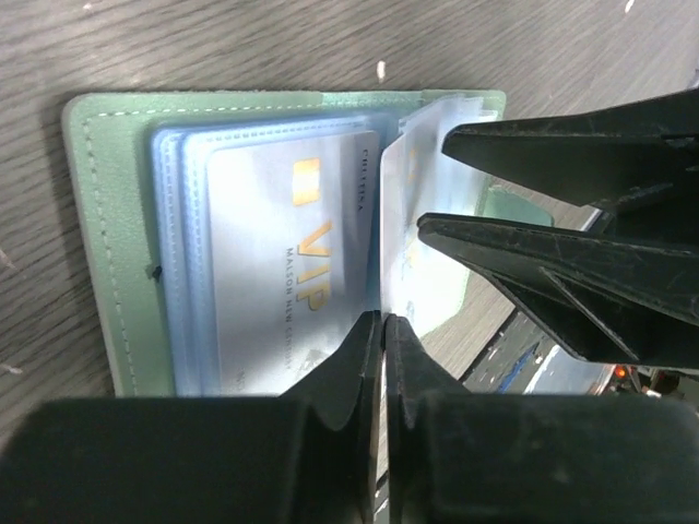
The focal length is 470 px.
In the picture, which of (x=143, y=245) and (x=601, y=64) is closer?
(x=143, y=245)

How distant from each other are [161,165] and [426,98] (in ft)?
0.308

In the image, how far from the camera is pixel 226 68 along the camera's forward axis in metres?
0.104

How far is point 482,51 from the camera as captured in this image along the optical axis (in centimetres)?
17.3

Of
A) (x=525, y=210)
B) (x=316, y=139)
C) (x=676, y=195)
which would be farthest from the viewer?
(x=525, y=210)

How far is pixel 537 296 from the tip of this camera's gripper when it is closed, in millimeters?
55

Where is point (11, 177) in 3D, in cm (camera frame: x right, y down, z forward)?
(-5.6, -1.4, 8.3)

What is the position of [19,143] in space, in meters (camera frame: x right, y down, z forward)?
(-0.055, -0.020, 0.082)

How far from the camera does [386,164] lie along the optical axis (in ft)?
0.442

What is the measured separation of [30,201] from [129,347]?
3.6 centimetres

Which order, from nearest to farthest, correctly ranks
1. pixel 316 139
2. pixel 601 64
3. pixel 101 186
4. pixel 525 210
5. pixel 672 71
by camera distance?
pixel 101 186 → pixel 316 139 → pixel 525 210 → pixel 601 64 → pixel 672 71

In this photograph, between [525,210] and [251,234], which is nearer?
[251,234]

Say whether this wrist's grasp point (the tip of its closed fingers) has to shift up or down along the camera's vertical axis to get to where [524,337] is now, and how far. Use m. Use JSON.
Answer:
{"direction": "down", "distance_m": 0.038}

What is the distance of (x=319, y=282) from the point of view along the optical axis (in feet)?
0.437

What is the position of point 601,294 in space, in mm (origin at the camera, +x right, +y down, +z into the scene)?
(76, 10, 135)

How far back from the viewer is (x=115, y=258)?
98 mm

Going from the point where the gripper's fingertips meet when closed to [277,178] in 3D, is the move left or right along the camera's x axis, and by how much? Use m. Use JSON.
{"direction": "left", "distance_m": 0.026}

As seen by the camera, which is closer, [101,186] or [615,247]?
[101,186]

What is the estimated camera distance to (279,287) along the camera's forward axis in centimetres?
12.3

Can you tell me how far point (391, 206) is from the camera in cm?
14.2

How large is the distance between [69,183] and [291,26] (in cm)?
5.9

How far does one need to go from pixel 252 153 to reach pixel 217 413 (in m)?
0.079

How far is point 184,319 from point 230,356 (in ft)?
0.053

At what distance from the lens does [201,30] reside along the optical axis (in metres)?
0.097

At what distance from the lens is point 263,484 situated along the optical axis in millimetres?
31

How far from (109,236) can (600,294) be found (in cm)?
12.9

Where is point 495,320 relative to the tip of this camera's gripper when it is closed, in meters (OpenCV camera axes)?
(0.081, 0.017, 0.136)
